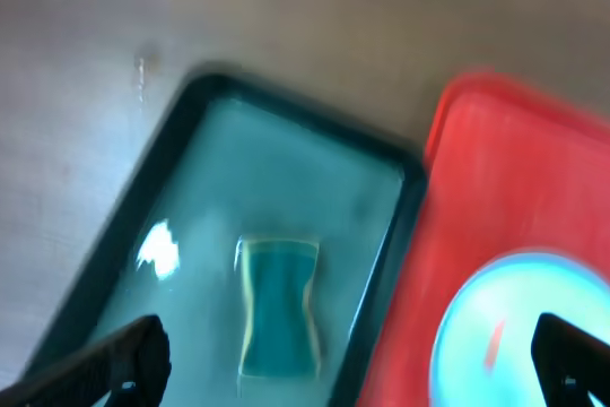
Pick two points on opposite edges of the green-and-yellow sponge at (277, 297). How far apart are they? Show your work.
True span ≈ 10.0 cm
Opposite edges: (277, 236), (278, 376)
Span in the image = √((278 − 277)² + (376 − 236)²) = 140 px
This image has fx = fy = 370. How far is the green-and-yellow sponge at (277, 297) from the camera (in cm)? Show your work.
Distance from the camera = focal length × true span ÷ span in the image = 370 × 10.0 ÷ 140 = 26.4 cm
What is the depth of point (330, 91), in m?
0.311
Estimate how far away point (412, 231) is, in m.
0.274
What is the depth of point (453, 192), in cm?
31.2
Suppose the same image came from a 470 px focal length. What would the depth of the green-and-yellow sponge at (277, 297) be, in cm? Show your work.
Distance from the camera = focal length × true span ÷ span in the image = 470 × 10.0 ÷ 140 = 33.6 cm
